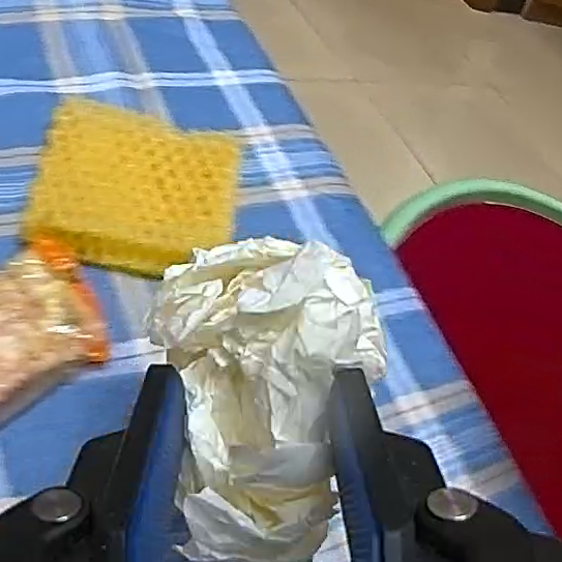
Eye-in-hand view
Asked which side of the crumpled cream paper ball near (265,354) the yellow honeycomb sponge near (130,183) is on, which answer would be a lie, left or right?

right

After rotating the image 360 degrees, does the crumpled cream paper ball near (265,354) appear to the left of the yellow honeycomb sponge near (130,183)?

no

